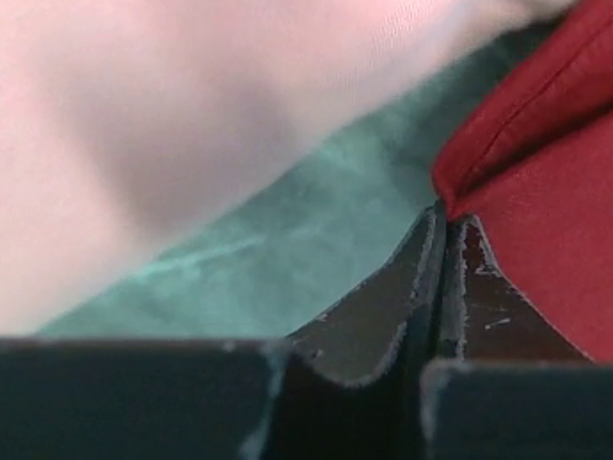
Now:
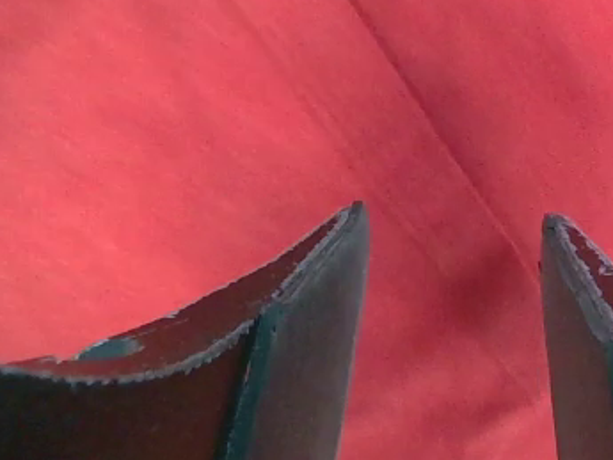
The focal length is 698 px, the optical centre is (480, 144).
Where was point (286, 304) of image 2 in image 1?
on the gripper
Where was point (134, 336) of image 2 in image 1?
on the gripper
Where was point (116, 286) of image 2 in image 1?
hidden
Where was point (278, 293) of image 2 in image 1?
on the gripper
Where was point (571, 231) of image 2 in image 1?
on the gripper
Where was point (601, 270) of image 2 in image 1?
on the gripper
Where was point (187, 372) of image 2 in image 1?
on the gripper
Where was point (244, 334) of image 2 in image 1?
on the gripper
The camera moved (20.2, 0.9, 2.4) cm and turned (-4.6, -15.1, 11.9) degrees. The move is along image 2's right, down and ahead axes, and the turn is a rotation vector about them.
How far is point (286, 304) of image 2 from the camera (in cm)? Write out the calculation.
Match in image 1: it moves with the camera, so can't triangulate
Depth by eye ≈ 9.2 cm
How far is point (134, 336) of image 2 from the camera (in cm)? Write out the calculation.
Match in image 1: it moves with the camera, so can't triangulate
Depth by eye ≈ 8.0 cm
